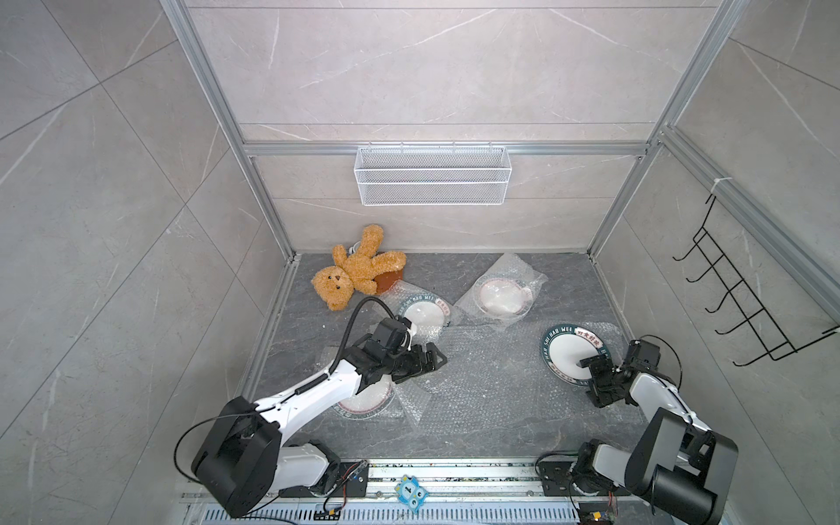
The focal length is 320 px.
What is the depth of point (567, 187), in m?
1.06
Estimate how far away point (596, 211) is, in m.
1.13
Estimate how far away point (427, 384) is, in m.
0.89
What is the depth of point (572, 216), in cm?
115.0
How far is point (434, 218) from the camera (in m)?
1.15
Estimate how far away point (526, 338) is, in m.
0.97
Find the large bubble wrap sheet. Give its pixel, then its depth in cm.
(498, 379), 90.6 cm
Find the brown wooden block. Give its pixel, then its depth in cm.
(384, 281), 110.1 cm
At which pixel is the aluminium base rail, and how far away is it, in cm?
(489, 491), 74.1 cm
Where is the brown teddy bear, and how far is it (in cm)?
(335, 286), 102.3 cm
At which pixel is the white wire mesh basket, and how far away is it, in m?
(393, 179), 0.957 m
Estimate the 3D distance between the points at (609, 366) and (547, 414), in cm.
20.3
